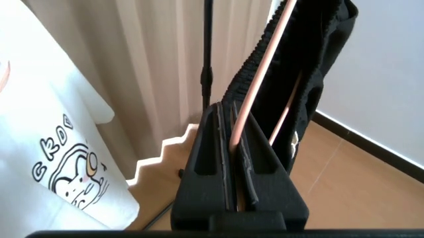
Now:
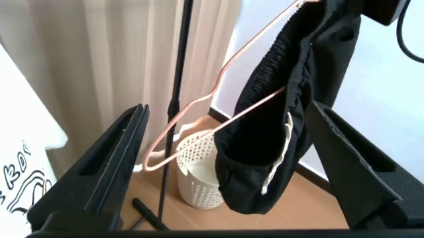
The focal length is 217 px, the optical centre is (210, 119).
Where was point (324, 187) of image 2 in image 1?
[389, 160]
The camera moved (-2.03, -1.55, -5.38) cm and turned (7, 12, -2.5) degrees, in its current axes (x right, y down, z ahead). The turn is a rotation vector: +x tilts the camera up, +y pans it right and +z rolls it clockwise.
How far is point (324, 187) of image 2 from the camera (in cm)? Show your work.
In image 1: (389, 160)
Lens distortion: small
With the camera's turn undone = (389, 160) rotated by (-7, -12, 2.5) degrees = (325, 187)
Parallax in x = 325 - 324 = 1 px, too small to triangulate
Depth by eye ≈ 165.8 cm
